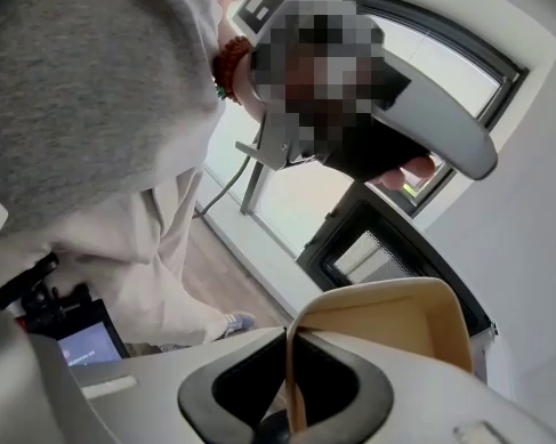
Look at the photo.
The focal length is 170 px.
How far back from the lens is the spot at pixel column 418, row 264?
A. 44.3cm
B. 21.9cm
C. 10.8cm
B
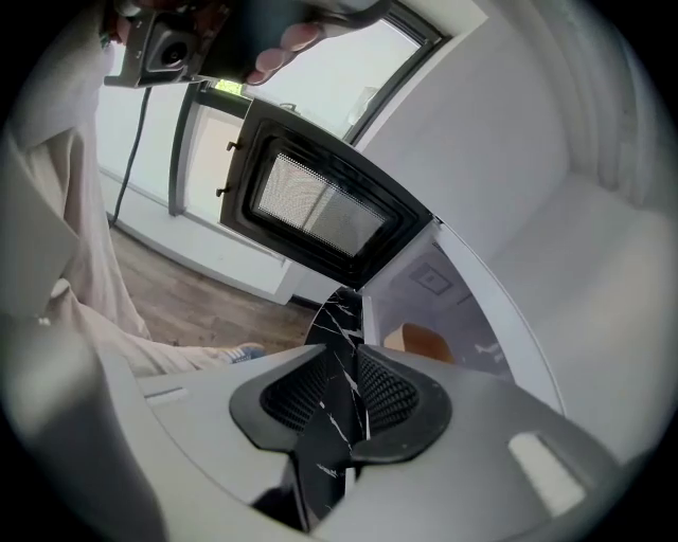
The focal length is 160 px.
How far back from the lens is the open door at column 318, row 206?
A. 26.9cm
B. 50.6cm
A
